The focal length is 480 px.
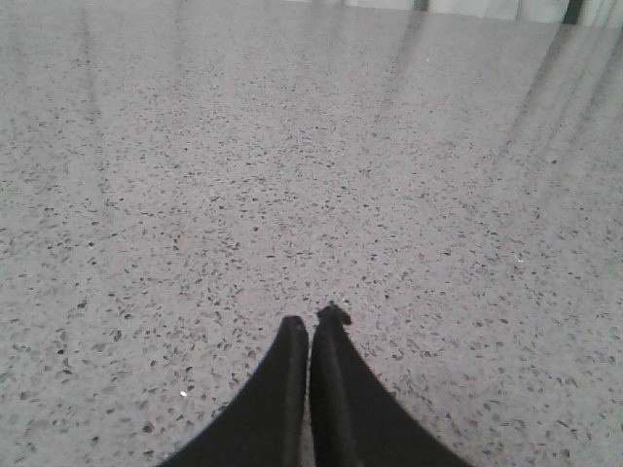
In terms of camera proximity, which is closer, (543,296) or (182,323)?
(182,323)

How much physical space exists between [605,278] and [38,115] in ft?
0.993

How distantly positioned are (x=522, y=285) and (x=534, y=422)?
66 millimetres

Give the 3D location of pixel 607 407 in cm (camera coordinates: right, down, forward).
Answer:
(9.8, 6.4, 16.1)

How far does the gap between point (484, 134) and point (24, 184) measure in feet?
0.898

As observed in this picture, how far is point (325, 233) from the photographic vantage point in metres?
0.217

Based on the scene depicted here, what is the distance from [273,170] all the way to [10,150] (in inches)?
5.12

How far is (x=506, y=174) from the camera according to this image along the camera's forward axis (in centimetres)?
28.5

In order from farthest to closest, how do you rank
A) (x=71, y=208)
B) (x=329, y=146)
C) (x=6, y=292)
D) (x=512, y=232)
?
(x=329, y=146) > (x=512, y=232) > (x=71, y=208) > (x=6, y=292)

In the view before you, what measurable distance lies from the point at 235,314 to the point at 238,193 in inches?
3.07

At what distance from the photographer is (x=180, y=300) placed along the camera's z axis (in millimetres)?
174

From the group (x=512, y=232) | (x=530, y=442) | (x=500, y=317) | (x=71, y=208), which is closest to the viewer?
(x=530, y=442)

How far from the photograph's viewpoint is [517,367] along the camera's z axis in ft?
0.556

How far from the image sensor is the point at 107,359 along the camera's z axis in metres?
0.151

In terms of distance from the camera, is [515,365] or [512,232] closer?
[515,365]

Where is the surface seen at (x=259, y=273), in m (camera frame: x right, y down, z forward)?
(-0.021, 0.024, 0.190)

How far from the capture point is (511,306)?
0.194 m

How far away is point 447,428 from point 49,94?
28.6 cm

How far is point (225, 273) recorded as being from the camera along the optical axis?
188 millimetres

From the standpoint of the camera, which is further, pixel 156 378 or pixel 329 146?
pixel 329 146

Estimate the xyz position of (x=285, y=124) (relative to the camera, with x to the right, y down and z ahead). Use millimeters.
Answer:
(-17, -57, 302)

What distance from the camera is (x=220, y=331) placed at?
0.165 metres

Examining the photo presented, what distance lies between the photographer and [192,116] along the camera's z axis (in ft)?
0.970
